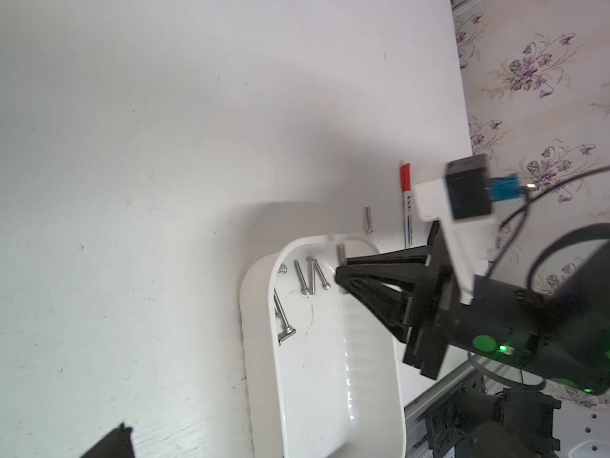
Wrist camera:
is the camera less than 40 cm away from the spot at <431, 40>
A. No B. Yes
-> A
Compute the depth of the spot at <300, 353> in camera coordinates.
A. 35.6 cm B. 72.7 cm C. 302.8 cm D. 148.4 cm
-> A
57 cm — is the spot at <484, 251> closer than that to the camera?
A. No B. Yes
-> B
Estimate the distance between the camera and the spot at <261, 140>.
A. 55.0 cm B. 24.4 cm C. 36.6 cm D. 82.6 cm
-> C
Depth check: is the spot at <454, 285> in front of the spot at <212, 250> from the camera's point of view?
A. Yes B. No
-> A
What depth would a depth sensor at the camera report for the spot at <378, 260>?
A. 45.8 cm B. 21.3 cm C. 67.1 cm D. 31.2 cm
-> D
